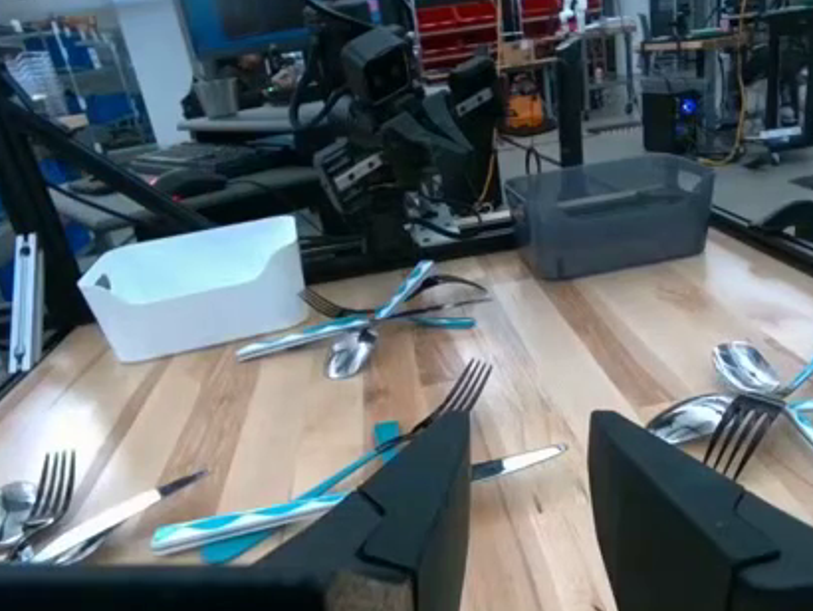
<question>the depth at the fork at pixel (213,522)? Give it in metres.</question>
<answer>0.333 m</answer>
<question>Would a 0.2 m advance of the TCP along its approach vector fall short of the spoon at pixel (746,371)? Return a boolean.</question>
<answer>true</answer>
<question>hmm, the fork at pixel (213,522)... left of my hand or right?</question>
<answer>left</answer>
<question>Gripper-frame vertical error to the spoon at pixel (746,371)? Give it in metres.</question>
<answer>down 0.116 m</answer>
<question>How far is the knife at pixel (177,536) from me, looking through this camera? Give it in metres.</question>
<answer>0.327 m</answer>
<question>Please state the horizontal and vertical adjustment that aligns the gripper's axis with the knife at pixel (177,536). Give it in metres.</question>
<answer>left 0.162 m, down 0.160 m</answer>
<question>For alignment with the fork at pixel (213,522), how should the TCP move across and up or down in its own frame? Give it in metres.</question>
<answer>left 0.146 m, down 0.157 m</answer>
